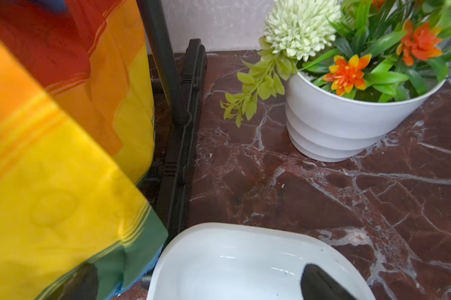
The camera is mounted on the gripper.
- How far should the end effector advance along its axis to be level with the white tray at 225,292? Measure in meters. Return JSON.
- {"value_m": 0.072}
- Sideways distance, fingertips to the white tray at 225,292? Measure in meters. Return JSON. Positive means left.
- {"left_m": -0.026}
- In the gripper's camera frame: up or down to point at the white tray at 225,292? Return JSON.
- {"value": "down"}
